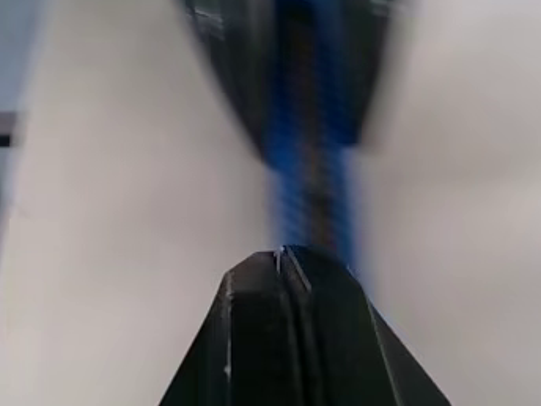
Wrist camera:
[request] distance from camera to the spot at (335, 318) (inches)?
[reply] The spot at (335, 318) has a depth from the camera of 2.7 in.
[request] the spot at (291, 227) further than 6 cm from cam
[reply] Yes
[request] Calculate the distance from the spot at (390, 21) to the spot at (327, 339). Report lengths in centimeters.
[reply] A straight line from the spot at (390, 21) to the spot at (327, 339) would be 6.5 cm long.
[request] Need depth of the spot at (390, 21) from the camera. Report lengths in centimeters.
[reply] The spot at (390, 21) is at a depth of 10.8 cm.
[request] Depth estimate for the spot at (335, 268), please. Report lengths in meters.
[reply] Along the camera's viewing axis, the spot at (335, 268) is 0.078 m out.
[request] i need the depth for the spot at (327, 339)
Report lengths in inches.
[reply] The spot at (327, 339) is at a depth of 2.6 in.
